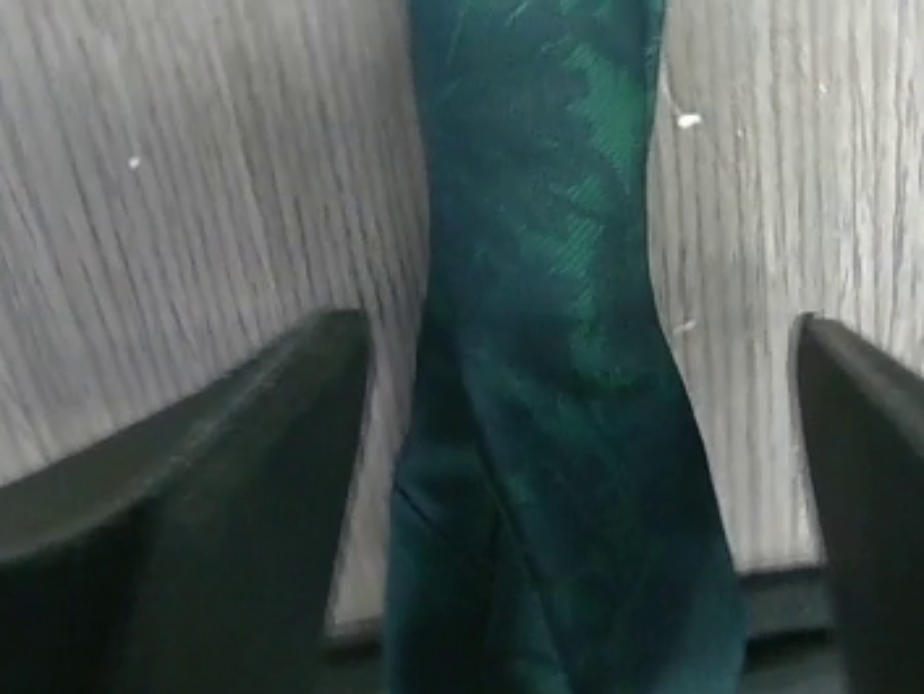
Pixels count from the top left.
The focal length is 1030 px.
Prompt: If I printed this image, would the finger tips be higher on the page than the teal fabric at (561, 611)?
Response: Yes.

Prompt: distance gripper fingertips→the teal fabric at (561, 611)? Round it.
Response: 4 centimetres.

